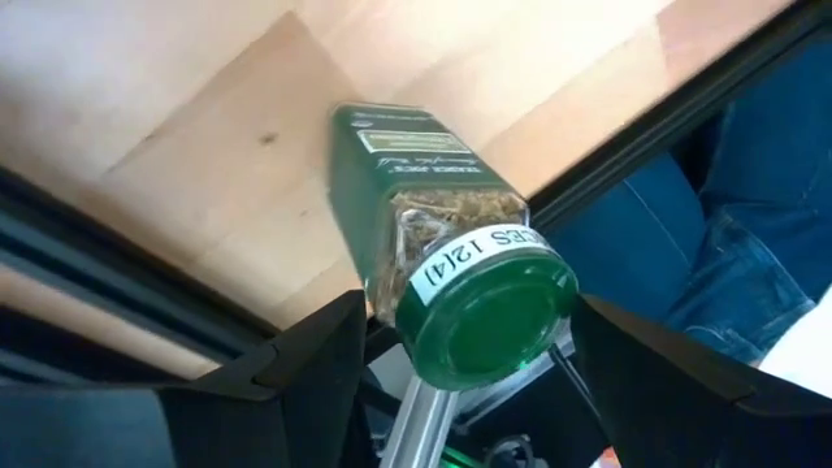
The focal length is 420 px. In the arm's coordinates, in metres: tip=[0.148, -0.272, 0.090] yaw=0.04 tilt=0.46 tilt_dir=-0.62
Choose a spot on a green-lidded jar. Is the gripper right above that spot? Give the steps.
Green-lidded jar: pixel (472, 285)
Going straight down, the gripper lands at: (458, 311)
Gap right in the picture ≈ -0.003 m
Gap up in the picture ≈ 0.019 m
Picture right, in the arm's axes = (cos(yaw), sin(yaw)) = (cos(0.04), sin(0.04)) = (0.999, 0.040)
Picture up, in the arm's axes = (-sin(yaw), cos(yaw)) = (-0.040, 0.999)
Move = gap right × picture right + gap up × picture up = -0.003 × (0.999, 0.040) + 0.019 × (-0.040, 0.999) = (-0.004, 0.019) m
Target = tip + move = (0.148, -0.272) + (-0.004, 0.019) = (0.144, -0.253) m
Distance to move = √((-0.004)² + 0.019²) = 0.019 m
Lined up (within 0.02 m)? 0.019 < 0.02, so yes
